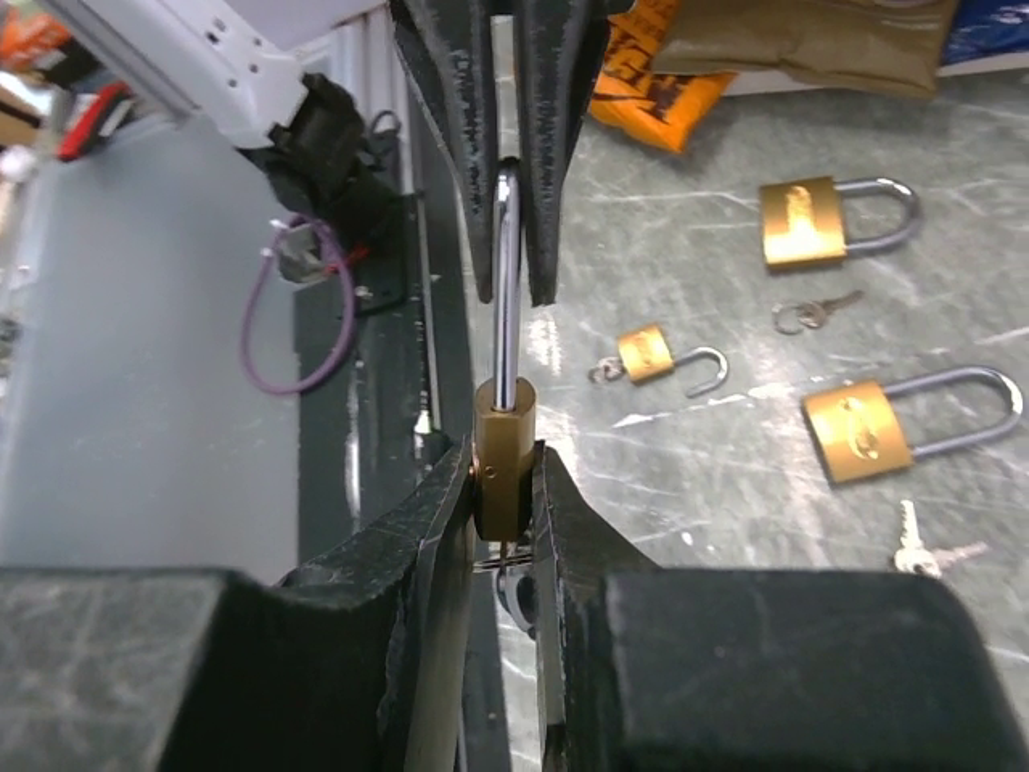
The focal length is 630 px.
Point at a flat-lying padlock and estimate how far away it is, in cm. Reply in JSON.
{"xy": [852, 418], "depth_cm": 37.8}
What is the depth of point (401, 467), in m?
0.49
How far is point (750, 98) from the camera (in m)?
0.51
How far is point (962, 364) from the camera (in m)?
0.38
